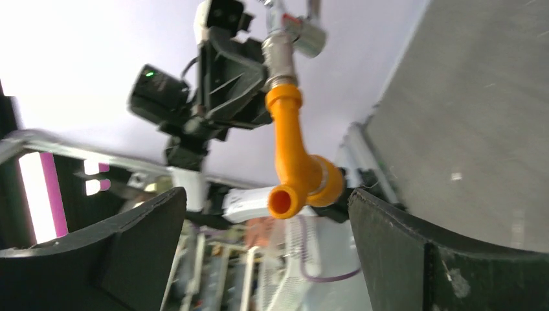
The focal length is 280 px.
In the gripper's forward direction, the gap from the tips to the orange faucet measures 27 mm.
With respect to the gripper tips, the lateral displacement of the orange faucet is 28 mm right.
